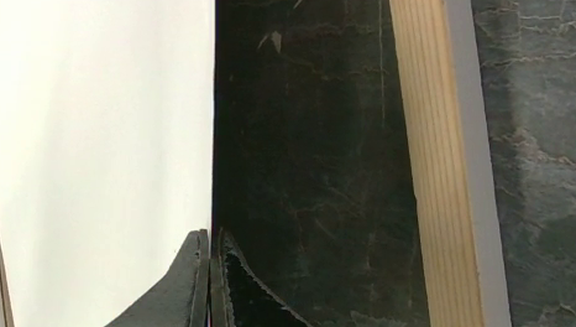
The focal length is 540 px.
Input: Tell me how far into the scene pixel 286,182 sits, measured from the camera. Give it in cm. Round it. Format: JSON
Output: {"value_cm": 21}
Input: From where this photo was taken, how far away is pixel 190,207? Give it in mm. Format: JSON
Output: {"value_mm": 235}
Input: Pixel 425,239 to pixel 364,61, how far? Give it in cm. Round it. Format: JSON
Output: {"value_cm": 6}
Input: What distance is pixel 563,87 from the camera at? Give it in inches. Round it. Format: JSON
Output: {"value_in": 6}
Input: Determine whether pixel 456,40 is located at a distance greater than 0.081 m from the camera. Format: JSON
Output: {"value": true}
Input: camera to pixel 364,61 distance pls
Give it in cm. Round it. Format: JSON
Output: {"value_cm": 18}
